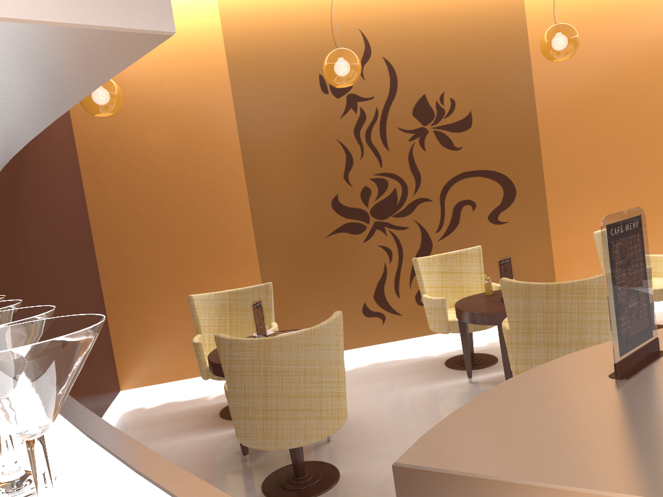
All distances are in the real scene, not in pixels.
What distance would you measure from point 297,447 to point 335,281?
2.83 meters

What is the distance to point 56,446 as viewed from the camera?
691 mm

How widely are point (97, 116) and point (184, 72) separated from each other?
1490 millimetres

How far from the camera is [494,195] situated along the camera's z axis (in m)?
6.01

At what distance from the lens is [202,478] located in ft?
12.1

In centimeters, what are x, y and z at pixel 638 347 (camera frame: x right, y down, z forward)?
(82, 27, 153)

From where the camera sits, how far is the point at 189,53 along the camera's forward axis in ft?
18.0

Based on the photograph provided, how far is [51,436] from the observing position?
0.73 meters

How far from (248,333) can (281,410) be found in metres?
2.11

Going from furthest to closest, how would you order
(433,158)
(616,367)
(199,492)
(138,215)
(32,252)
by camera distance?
(433,158) → (138,215) → (32,252) → (616,367) → (199,492)

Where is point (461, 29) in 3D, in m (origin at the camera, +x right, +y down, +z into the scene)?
(1.32, -2.23, 5.85)

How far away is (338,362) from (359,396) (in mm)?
1658

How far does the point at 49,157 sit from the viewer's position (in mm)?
4589

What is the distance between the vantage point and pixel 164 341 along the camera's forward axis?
564cm

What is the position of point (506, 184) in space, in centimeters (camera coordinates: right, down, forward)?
(184, -68, 602)

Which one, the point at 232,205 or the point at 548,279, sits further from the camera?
the point at 548,279

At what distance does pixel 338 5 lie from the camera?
5665 millimetres

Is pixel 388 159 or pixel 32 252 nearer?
pixel 32 252

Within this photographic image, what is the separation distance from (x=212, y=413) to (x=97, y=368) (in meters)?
1.08

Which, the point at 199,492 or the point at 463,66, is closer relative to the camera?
the point at 199,492

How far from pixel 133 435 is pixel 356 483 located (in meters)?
2.18

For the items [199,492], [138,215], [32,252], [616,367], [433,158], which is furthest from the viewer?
[433,158]

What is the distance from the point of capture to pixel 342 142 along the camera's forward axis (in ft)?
18.9
